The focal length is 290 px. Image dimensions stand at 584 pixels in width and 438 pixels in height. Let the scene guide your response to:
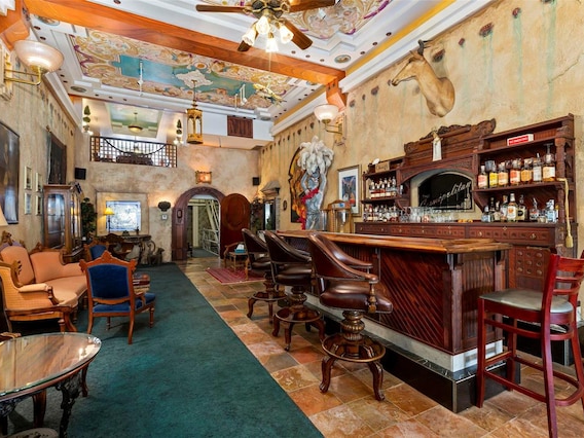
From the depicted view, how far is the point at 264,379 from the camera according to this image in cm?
248

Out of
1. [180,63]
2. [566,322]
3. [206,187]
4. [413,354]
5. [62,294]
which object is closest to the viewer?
[566,322]

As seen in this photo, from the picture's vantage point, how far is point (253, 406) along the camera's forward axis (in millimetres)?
2120

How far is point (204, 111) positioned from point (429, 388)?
8.59 meters

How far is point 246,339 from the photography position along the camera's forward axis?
132 inches

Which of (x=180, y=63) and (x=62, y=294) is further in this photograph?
(x=180, y=63)

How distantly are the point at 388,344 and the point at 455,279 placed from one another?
0.90m

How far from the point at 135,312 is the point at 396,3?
5409mm

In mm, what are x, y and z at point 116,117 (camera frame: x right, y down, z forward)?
(-5507, -3178, 9136)

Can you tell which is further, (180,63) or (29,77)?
(180,63)

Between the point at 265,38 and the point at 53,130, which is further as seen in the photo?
the point at 53,130

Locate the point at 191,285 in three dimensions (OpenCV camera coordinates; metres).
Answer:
(-2.13, 1.41, 6.21)

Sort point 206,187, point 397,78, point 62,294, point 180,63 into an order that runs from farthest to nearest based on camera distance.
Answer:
point 206,187 > point 180,63 > point 397,78 > point 62,294

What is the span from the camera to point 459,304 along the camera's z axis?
220cm

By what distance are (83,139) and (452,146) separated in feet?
32.1

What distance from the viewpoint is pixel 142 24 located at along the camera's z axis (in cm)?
440

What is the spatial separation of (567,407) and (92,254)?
5986 mm

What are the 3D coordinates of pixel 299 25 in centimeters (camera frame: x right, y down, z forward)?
(12, -318, 484)

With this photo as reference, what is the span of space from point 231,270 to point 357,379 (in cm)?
576

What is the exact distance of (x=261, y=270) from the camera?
395 centimetres

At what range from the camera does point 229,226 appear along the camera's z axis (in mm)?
10500

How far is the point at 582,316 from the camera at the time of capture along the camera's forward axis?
3.01 meters

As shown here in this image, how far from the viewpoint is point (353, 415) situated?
6.62 feet
